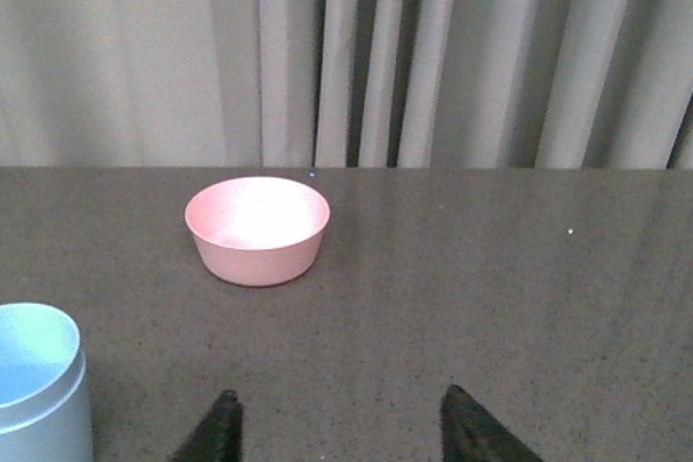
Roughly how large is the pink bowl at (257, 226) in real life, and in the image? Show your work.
Actual span ≈ 11.1 cm
Opposite edges: (192, 231), (321, 231)
Span in the image = 321 − 192 = 129 px
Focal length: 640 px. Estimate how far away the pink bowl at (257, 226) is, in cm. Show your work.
Distance = focal length × actual span ÷ span in the image = 640 × 11.1 ÷ 129 = 55.1 cm
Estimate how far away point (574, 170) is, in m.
0.717
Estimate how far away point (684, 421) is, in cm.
39.5
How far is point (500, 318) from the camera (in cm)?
48.6
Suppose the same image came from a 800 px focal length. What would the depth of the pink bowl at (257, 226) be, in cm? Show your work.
Distance = focal length × actual span ÷ span in the image = 800 × 11.1 ÷ 129 = 68.8 cm
